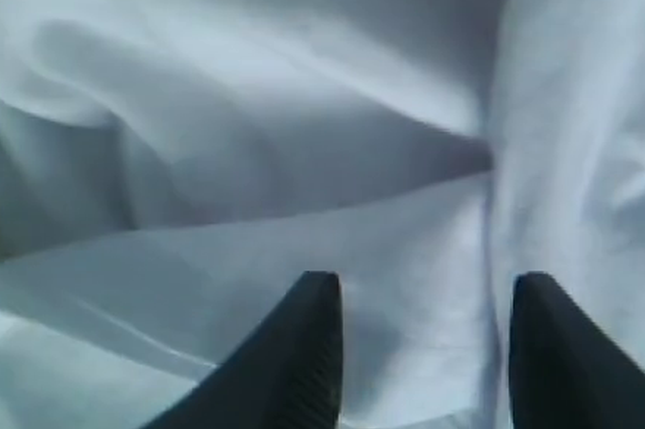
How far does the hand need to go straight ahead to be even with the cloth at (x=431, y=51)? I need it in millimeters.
62
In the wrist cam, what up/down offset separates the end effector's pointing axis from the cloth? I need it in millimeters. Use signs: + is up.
31
